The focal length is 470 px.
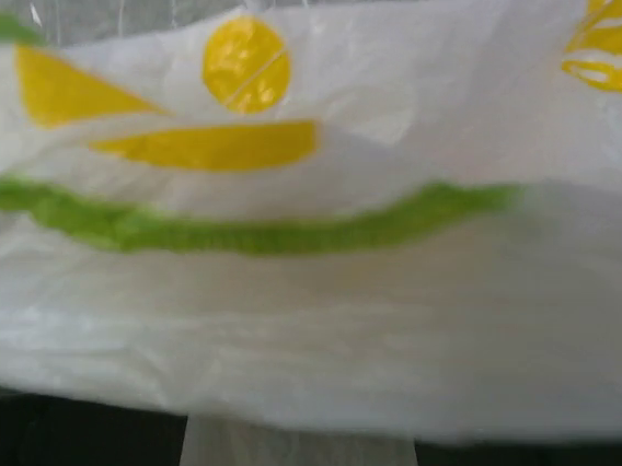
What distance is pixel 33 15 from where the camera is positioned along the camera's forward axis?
22.1cm

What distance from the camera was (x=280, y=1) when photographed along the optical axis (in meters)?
0.22

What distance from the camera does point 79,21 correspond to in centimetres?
21.9

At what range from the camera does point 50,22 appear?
0.22 metres

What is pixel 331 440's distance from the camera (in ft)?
0.54

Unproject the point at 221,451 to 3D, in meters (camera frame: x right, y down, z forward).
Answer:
(-0.031, 0.077, 0.167)

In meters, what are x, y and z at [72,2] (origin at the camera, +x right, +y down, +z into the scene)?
(-0.111, -0.107, 0.222)

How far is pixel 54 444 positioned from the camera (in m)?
0.05

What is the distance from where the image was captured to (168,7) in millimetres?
219

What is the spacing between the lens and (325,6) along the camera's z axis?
0.21 metres

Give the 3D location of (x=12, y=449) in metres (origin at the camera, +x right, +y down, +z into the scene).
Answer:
(-0.033, 0.024, 0.052)

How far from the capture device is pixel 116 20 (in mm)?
218
